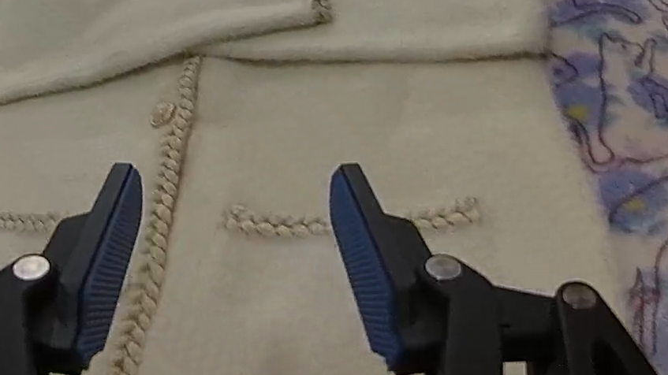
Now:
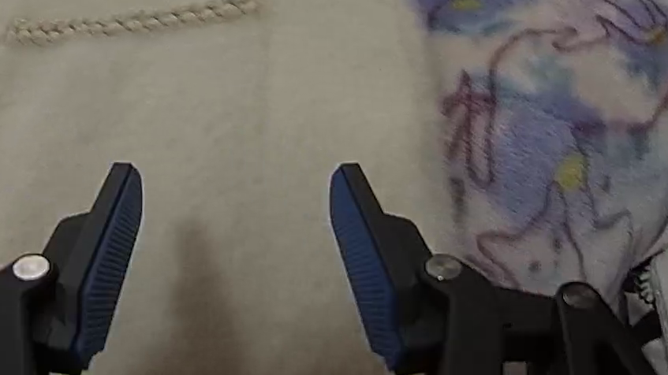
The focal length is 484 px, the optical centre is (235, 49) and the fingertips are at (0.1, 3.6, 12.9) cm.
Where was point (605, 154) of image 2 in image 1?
out of view
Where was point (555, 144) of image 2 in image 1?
out of view
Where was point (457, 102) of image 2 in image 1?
[634, 295]
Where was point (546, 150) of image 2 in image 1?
out of view
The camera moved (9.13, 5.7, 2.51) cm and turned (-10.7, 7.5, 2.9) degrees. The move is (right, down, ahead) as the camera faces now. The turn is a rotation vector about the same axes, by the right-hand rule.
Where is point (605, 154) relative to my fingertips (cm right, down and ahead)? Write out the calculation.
Match in image 1: out of view, so can't triangulate
Estimated depth ~ 13.7 cm
Right of the camera ~ 13.7 cm
Down from the camera ~ 3.9 cm
From the fingertips = (right, down, depth) - fingertips = (13.7, 3.9, 13.7) - (0.1, 3.6, 12.9) = (13.6, 0.3, 0.8) cm
Between the fingers? no
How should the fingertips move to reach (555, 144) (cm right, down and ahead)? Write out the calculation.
Match in image 1: out of view, so can't triangulate
Estimated depth ~ 14.4 cm
Right of the camera ~ 11.5 cm
Down from the camera ~ 3.4 cm
From the fingertips = (right, down, depth) - fingertips = (11.5, 3.4, 14.4) - (0.1, 3.6, 12.9) = (11.4, -0.2, 1.5) cm
Between the fingers? no
